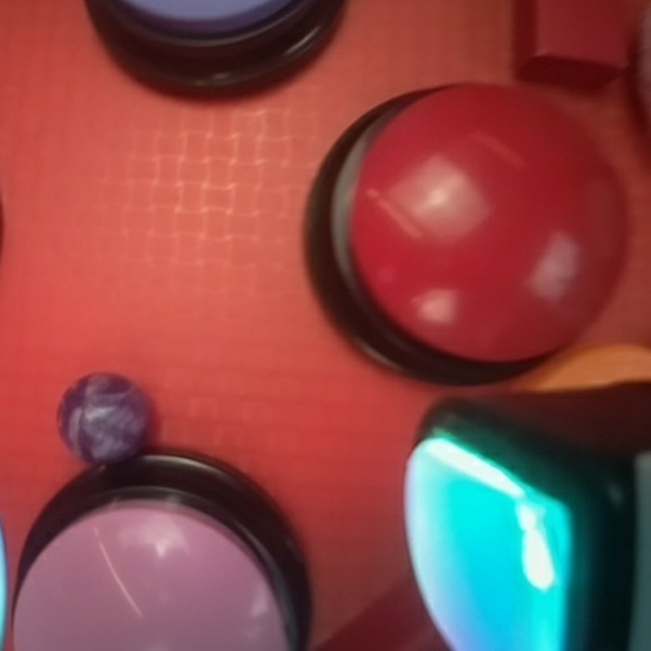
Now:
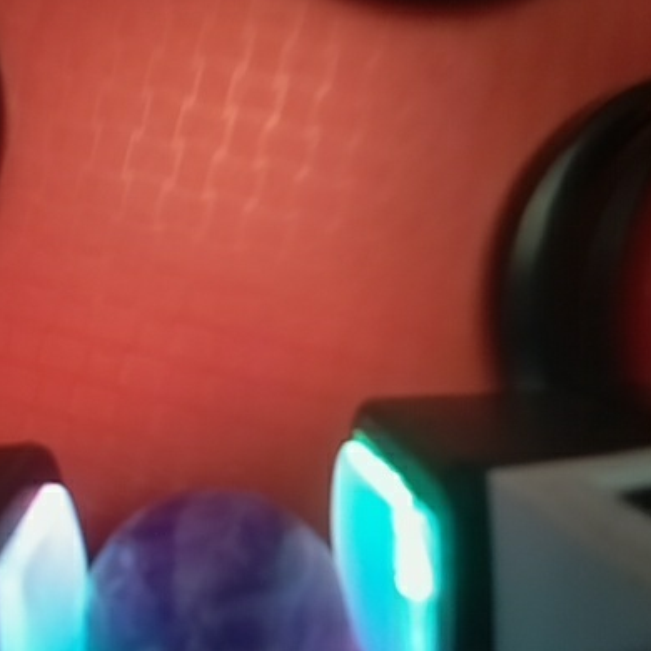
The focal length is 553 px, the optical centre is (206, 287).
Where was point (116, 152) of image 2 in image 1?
[69, 219]
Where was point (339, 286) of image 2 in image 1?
[215, 278]
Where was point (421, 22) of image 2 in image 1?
[241, 108]
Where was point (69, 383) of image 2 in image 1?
[59, 365]
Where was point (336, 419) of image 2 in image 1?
[227, 363]
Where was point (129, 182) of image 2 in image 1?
[79, 236]
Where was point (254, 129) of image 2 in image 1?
[149, 191]
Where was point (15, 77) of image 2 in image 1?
[4, 185]
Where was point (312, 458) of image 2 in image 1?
[216, 390]
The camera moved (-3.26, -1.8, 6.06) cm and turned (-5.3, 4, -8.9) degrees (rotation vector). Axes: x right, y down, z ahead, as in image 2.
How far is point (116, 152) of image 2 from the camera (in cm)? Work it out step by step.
In image 1: (69, 219)
Lens distortion: small
Corrected for the turn = (69, 219) rotated by (5.3, -4, 8.9) degrees = (41, 140)
Parallax in x = 41 − 116 = -75 px
Pixels from centre = 41 − 206 = -165 px
Depth = (focal length × move right − pixels from centre × move ahead) / parallax = (553 × (-3.26) − (-165) × 6.06) / (-75) = (-1802.78 − (-999.9)) / (-75) = -802.88 / (-75) = 10.7 cm
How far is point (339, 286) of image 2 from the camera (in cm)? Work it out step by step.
In image 1: (215, 278)
Lens distortion: small
Corrected for the turn = (215, 278) rotated by (5.3, -4, 8.9) degrees = (182, 225)
Parallax in x = 182 − 339 = -157 px
Pixels from centre = 182 − 206 = -24 px
Depth = (focal length × move right − pixels from centre × move ahead) / parallax = (553 × (-3.26) − (-24) × 6.06) / (-157) = (-1802.78 − (-145.44)) / (-157) = -1657.34 / (-157) = 10.6 cm
